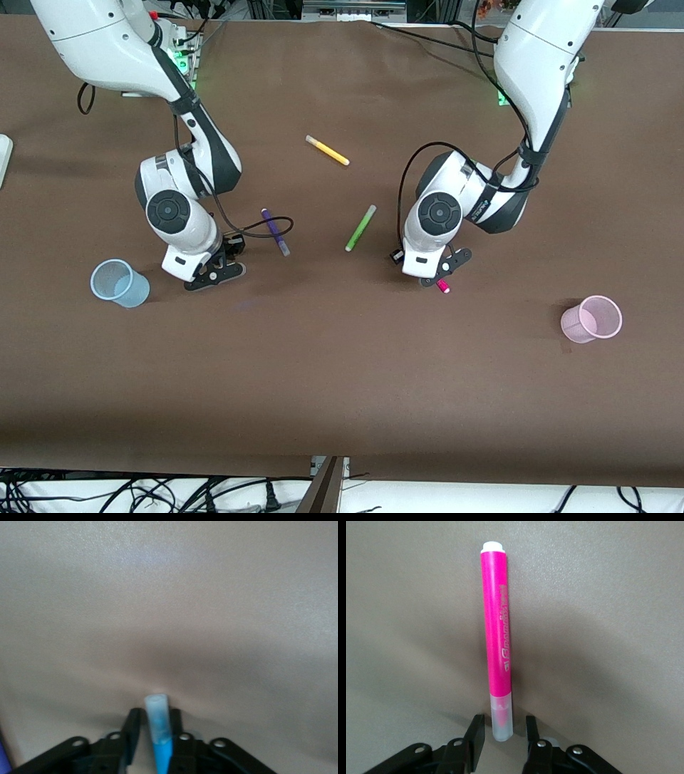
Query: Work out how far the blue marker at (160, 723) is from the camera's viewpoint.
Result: About 5.9 in.
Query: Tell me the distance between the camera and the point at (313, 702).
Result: About 6.0 in.
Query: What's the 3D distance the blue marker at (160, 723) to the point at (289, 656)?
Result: About 4.2 in.
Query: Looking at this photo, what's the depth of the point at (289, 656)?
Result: About 5.7 in.
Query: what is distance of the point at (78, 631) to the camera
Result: About 5.7 in.
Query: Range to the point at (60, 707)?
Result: About 6.2 in.
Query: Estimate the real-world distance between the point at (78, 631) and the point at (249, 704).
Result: About 5.4 in.
